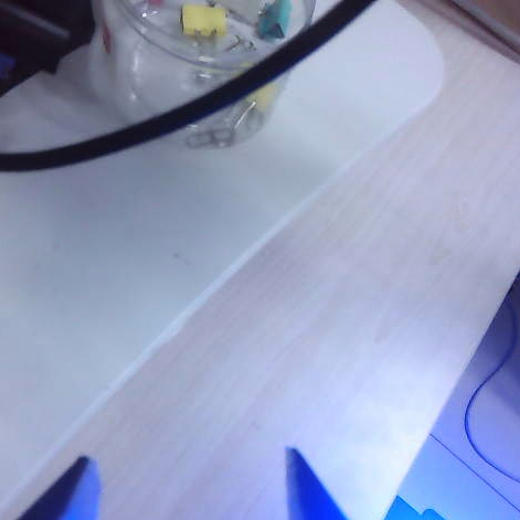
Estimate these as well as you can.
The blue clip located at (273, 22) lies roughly 281 millimetres from the fingertips.
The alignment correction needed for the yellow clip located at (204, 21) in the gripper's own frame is 14 millimetres to the left and 62 millimetres up.
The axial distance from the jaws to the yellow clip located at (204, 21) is 263 millimetres.
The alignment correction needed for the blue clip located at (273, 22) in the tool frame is 27 millimetres to the right and 61 millimetres up.
